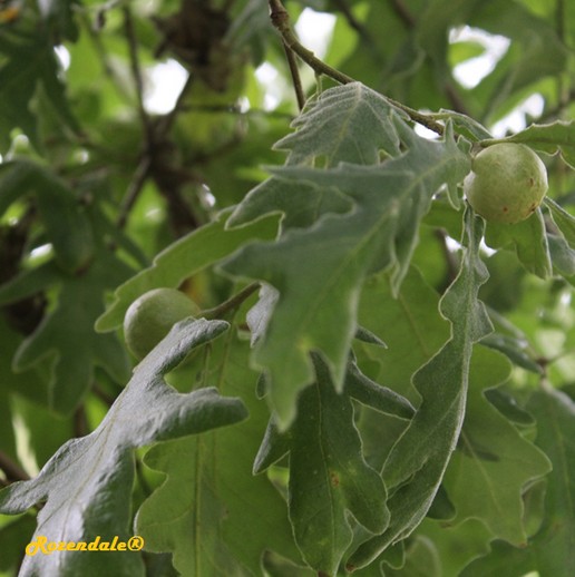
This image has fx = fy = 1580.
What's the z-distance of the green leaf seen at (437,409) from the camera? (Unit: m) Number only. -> 0.381
